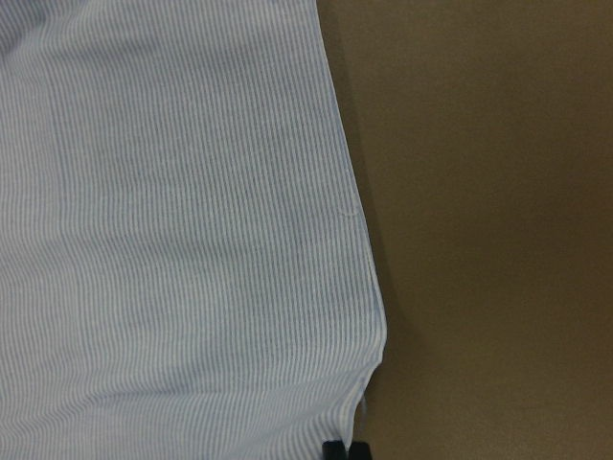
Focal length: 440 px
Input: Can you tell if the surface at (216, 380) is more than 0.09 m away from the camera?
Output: Yes.
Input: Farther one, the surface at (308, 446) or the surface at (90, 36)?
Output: The surface at (90, 36).
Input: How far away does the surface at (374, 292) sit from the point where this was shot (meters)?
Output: 0.213 m.
